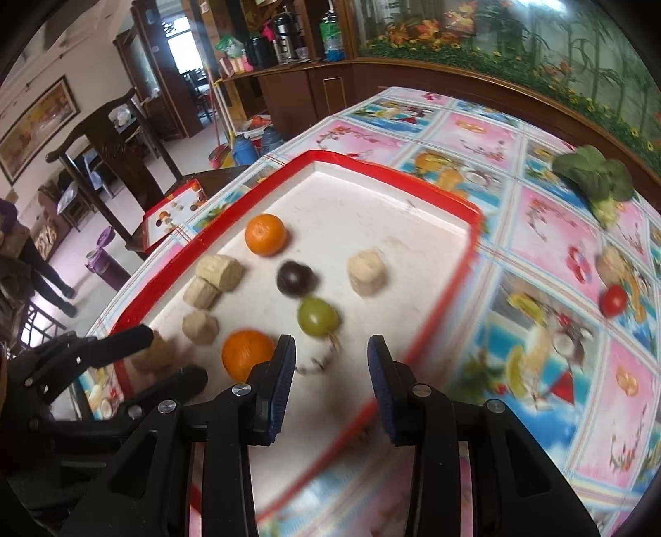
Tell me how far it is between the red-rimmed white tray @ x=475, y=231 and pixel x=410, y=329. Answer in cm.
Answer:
Roughly 8.8 centimetres in a straight line.
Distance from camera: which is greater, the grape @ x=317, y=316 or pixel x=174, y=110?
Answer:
Pixel x=174, y=110 lies farther out.
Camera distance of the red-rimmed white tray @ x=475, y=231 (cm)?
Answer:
Depth: 16.4 centimetres.
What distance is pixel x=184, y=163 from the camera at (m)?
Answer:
Approximately 2.169 metres.
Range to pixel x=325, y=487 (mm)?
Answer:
It's roughly 113 millimetres from the lens.
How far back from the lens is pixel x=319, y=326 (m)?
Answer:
0.154 metres or so.
